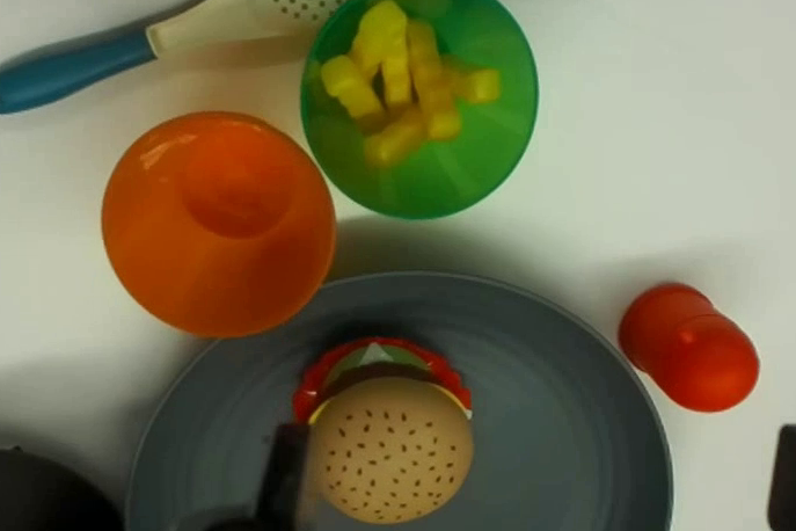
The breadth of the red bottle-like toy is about 3.9cm.
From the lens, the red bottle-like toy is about 34.6cm away.
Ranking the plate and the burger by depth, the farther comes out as the plate.
